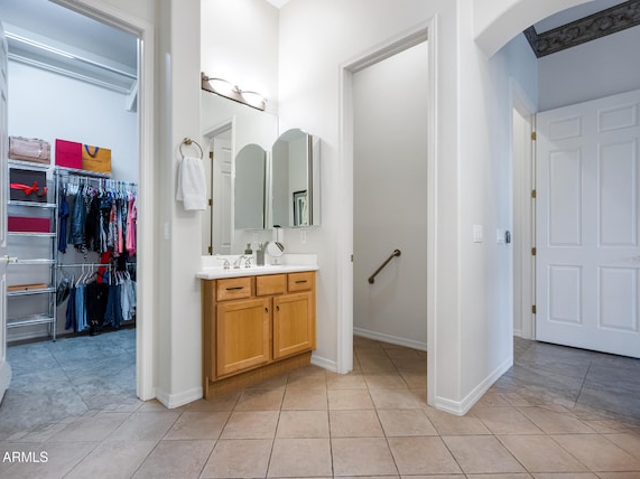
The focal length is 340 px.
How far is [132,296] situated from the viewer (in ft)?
13.3

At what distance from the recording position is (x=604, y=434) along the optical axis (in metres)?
1.78

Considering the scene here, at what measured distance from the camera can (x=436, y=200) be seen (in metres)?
2.11

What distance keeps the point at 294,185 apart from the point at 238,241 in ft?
2.19

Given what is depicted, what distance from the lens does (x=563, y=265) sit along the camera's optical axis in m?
3.35

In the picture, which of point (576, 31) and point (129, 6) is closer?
point (129, 6)

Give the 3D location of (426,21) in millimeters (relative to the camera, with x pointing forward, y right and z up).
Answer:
(2158, 673, 1376)

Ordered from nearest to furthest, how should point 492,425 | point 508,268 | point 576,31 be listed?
point 492,425
point 508,268
point 576,31

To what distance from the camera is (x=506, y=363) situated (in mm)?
2738

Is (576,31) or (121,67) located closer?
(576,31)

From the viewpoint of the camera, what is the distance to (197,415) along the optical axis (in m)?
2.01

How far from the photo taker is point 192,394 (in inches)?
86.9

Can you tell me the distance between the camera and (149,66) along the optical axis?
2252 millimetres

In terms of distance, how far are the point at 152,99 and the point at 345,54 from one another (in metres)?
1.44

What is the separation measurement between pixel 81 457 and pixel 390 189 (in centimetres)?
310

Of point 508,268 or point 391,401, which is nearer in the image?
point 391,401

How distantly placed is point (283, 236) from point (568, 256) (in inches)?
109

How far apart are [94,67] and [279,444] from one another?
444cm

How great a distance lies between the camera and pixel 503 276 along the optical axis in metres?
2.65

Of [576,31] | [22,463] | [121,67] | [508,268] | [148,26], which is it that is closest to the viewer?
[22,463]

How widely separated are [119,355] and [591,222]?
14.9 feet

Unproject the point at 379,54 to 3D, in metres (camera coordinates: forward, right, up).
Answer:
(2.48, 0.43, 1.34)

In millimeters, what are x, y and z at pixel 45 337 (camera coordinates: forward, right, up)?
(3717, -2922, -1045)
